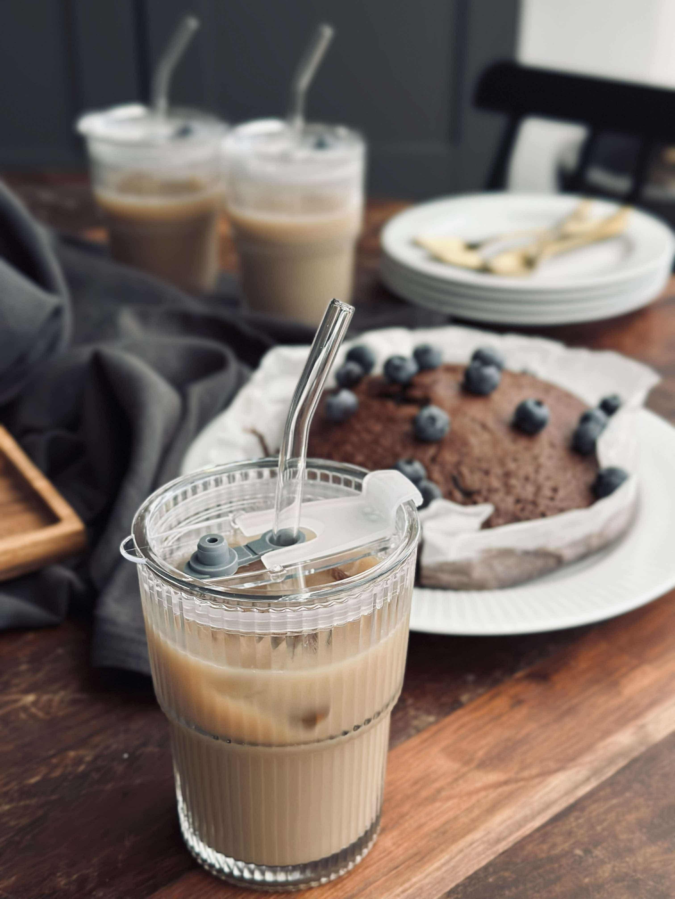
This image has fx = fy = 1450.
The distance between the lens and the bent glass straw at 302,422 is 48.5 centimetres.
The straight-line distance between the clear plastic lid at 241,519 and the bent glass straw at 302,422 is 4.6 centimetres.
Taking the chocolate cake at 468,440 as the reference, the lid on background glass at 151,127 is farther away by 30.2 centimetres.
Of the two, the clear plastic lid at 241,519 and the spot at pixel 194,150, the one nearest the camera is the clear plastic lid at 241,519.
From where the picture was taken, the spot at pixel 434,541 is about 62.1 centimetres away.
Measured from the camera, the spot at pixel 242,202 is 94.6 centimetres away.
